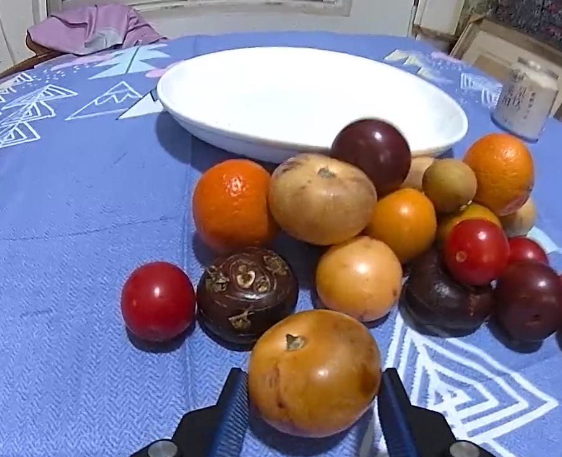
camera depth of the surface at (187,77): 32 centimeters
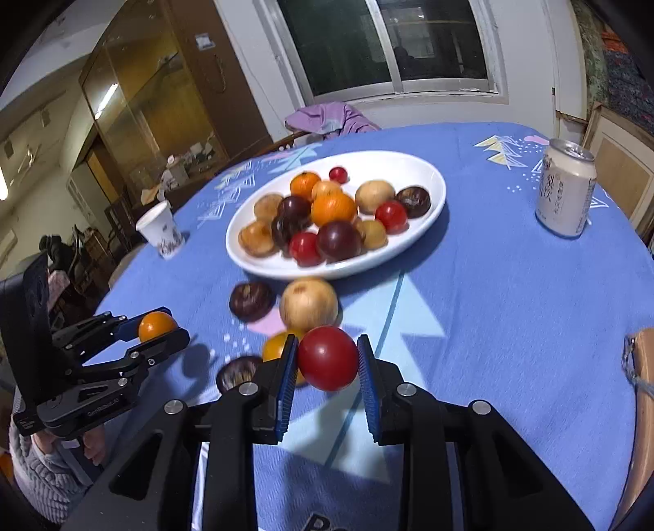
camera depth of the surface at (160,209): 37 centimeters
